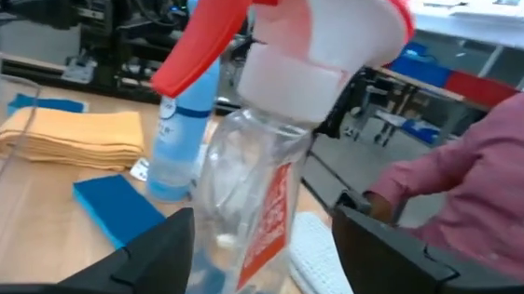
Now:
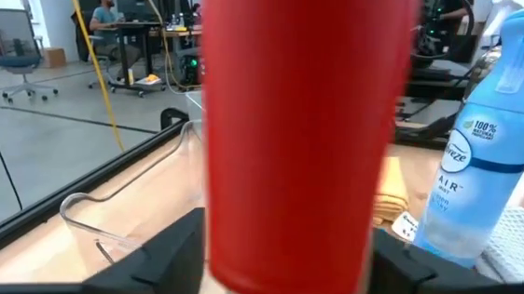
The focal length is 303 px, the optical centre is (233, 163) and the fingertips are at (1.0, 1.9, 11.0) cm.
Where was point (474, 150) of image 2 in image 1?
[177, 100]
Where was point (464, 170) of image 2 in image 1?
[173, 116]
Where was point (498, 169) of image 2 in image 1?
[193, 115]
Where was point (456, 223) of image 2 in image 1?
[172, 160]
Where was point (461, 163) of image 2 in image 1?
[170, 110]
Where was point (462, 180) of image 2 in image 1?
[172, 124]
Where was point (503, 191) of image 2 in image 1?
[197, 131]
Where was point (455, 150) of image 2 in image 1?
[166, 100]
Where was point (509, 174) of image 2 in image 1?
[200, 118]
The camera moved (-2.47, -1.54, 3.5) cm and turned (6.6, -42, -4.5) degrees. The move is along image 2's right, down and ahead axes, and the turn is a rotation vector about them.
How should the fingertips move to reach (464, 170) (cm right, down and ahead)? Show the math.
Match in image 1: (173, 116)
Lens distortion: too large to triangulate
Depth by eye: about 26.6 cm
Right of the camera: about 20.6 cm
Down from the camera: about 0.6 cm
Offset = (right, down, depth) - fingertips = (20.6, 0.6, 26.6) - (1.0, 1.9, 11.0) = (19.6, -1.3, 15.6) cm
Is that point where the fingertips would close? no
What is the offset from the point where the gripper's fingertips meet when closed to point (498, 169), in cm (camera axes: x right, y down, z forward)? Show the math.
Match in image 1: (193, 115)
Lens distortion: too large to triangulate
Depth by eye: about 25.0 cm
Right of the camera: about 22.2 cm
Down from the camera: about 0.5 cm
Offset = (right, down, depth) - fingertips = (22.2, 0.5, 25.0) - (1.0, 1.9, 11.0) = (21.2, -1.4, 14.0) cm
Is that point where the fingertips would close? no
